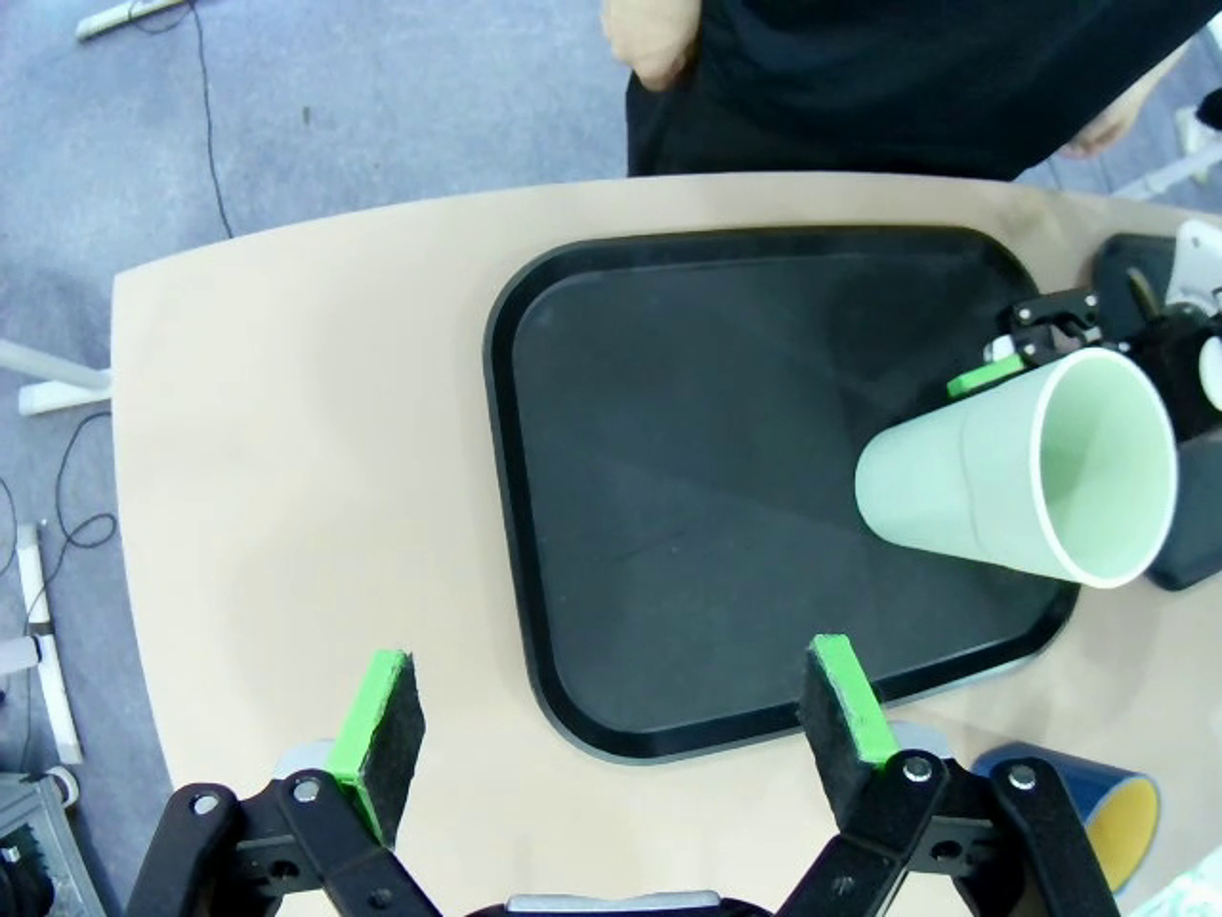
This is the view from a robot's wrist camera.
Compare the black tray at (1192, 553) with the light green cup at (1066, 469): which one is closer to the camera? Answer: the light green cup
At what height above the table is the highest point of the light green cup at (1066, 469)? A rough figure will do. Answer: 166mm
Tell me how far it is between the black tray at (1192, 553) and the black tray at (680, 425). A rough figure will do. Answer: 426mm
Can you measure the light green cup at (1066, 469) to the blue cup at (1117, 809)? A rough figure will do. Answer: 215mm
